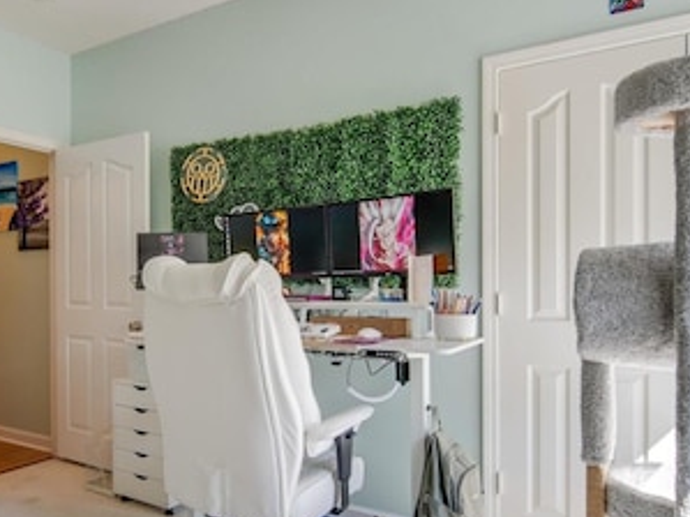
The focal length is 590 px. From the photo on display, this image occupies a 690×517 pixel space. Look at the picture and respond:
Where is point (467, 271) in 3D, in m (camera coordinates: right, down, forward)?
(0.49, 0.06, 2.72)

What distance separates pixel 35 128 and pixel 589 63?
122 inches

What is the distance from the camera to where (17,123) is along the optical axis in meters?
3.42

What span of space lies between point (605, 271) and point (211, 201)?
7.01 feet

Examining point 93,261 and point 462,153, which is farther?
point 93,261

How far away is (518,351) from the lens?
2625 millimetres

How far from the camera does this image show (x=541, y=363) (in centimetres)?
259

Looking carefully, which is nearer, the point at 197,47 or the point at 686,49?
the point at 686,49

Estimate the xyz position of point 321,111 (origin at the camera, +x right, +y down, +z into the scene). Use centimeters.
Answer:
(-15, -74, 306)

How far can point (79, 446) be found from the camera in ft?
11.4

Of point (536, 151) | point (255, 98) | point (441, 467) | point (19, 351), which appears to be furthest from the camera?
point (19, 351)

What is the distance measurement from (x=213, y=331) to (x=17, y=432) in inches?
125

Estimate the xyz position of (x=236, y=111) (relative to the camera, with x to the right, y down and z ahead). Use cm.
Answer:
(-64, -82, 328)

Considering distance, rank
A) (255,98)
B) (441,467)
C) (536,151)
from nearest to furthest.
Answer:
(441,467)
(536,151)
(255,98)

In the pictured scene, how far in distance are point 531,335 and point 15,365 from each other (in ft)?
11.7

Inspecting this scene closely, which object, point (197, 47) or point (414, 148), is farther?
point (197, 47)

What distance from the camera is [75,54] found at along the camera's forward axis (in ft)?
12.5

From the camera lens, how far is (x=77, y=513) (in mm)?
2744

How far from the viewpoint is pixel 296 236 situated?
9.94ft

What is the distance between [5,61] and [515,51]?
114 inches

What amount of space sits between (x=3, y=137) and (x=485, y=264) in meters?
2.87

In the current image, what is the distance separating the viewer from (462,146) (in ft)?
9.03

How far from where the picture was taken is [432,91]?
2.83 m
